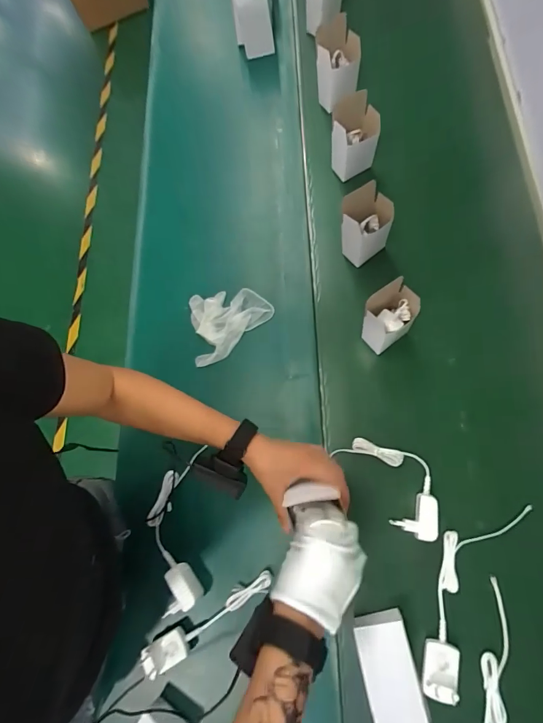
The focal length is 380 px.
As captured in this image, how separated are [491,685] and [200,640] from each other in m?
0.389

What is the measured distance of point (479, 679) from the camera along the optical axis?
48.7 cm

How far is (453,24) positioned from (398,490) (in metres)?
1.615

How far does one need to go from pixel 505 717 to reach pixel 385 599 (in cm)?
17.5

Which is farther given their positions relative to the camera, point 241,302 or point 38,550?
point 241,302

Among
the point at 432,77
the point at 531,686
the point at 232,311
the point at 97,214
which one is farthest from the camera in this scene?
the point at 97,214

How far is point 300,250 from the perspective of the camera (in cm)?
70.0

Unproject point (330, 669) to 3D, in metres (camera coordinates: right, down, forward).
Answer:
(0.081, 0.426, 0.523)

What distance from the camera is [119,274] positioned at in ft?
6.815

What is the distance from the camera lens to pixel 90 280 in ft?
6.785

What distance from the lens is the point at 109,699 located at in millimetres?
531

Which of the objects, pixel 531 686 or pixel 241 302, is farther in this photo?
pixel 241 302

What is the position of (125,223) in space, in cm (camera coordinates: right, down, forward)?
(-78.6, -74.3, 204.4)

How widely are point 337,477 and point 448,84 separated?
1.797 metres

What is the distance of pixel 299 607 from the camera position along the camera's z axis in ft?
1.121

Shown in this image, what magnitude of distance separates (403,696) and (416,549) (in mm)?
171

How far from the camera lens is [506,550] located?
515 mm

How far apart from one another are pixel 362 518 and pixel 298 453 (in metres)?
0.189

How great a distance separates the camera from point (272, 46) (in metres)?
0.873

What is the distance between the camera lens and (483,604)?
0.509 meters

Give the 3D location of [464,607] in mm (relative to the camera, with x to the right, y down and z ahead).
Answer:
(260, 331, 511)

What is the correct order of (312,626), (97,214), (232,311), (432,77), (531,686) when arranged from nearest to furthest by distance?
(312,626)
(531,686)
(232,311)
(432,77)
(97,214)
